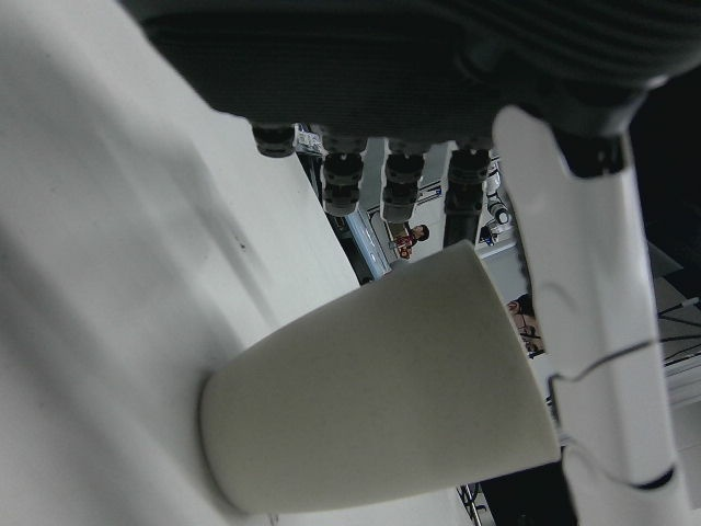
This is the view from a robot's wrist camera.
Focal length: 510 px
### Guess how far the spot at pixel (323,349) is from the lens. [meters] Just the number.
0.150

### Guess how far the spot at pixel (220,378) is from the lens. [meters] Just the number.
0.176

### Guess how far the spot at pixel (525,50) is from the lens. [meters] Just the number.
0.063

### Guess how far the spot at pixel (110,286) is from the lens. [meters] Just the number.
0.153

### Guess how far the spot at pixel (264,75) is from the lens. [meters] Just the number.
0.080

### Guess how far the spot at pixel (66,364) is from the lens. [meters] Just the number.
0.124

